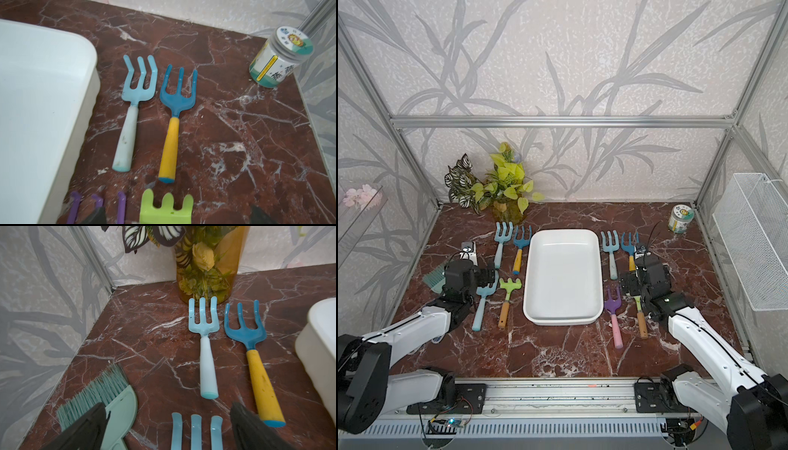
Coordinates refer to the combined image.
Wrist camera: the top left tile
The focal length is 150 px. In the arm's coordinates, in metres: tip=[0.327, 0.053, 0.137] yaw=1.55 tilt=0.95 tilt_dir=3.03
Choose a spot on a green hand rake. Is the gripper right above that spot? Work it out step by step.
Green hand rake: at (165, 215)
Spot straight below the gripper: (165, 211)
Offset right in the picture: about 0.001 m
Offset up in the picture: about -0.004 m
Picture right, in the arm's axes = (cos(yaw), sin(yaw)) = (cos(1.55), sin(1.55)) = (0.021, 1.000)
Picture up, in the arm's axes = (-sin(yaw), cos(yaw)) = (-1.000, 0.021)
Move = offset right * picture right + offset up * picture up = 0.001 * (0.021, 1.000) + (-0.004) * (-1.000, 0.021) = (0.004, 0.001) m
Goal = tip + move = (0.327, 0.053) + (0.004, 0.001) = (0.331, 0.054) m
Distance to move = sqrt(0.004^2 + 0.001^2) = 0.004 m
Lined up (within 0.02 m)? 0.004 < 0.02, so yes
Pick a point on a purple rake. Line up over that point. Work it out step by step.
Purple rake: at (121, 217)
Spot straight below the gripper: (165, 211)
Offset right in the picture: about -0.060 m
Offset up in the picture: about -0.007 m
Picture right, in the arm's axes = (cos(yaw), sin(yaw)) = (cos(1.55), sin(1.55)) = (0.021, 1.000)
Picture up, in the arm's axes = (-sin(yaw), cos(yaw)) = (-1.000, 0.021)
Move = offset right * picture right + offset up * picture up = -0.060 * (0.021, 1.000) + (-0.007) * (-1.000, 0.021) = (0.006, -0.060) m
Goal = tip + move = (0.327, 0.053) + (0.006, -0.060) = (0.333, -0.007) m
Distance to move = sqrt(0.006^2 + (-0.060)^2) = 0.060 m
Lined up before the move (within 0.02 m)? 0.060 >= 0.02, so no
